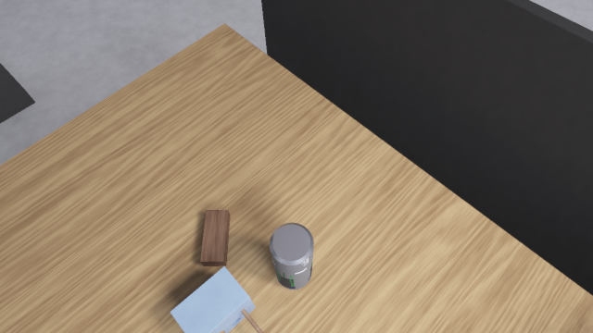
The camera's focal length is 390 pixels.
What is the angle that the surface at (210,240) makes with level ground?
0 deg
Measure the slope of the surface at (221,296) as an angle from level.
0 deg
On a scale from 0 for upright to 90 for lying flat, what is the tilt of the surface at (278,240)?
88 deg
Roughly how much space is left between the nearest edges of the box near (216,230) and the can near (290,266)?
75 millimetres
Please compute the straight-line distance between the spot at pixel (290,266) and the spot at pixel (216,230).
173 millimetres
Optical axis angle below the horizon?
60 deg
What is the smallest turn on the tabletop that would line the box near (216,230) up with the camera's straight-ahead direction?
1 deg
